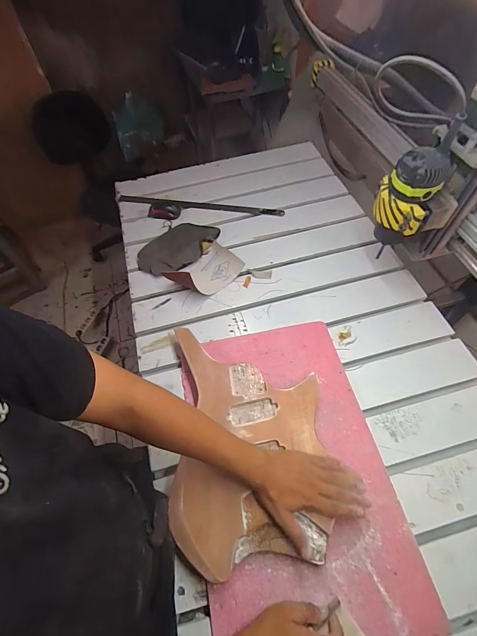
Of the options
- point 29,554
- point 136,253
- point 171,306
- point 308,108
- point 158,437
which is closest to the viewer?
point 29,554

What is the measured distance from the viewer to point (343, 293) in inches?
30.10

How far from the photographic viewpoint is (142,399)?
378 mm

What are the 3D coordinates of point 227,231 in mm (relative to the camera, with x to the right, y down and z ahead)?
(-33, -247, 896)

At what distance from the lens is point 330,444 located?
1.889 feet

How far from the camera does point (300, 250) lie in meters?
0.84

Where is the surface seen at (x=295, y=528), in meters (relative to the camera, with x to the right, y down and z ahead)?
(0.082, 0.306, 0.444)

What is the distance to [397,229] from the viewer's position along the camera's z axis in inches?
23.05

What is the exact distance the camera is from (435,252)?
0.65 metres

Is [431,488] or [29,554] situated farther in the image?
[431,488]

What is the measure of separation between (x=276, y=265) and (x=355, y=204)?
0.32m

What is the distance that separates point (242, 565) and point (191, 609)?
0.10 meters

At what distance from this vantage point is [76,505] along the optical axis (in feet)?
0.93

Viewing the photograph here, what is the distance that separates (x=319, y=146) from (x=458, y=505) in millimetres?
1224

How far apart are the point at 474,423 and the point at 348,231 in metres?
0.54

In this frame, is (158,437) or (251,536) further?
(251,536)

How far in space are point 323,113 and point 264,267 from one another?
687mm

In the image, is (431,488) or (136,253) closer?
(431,488)

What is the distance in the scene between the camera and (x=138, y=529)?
1.252 feet

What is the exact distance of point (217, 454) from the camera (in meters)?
0.43

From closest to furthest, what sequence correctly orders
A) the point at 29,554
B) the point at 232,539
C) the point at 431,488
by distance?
the point at 29,554, the point at 232,539, the point at 431,488

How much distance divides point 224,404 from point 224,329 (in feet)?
0.66

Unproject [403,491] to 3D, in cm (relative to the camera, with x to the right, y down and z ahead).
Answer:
(28.2, 29.9, 53.1)
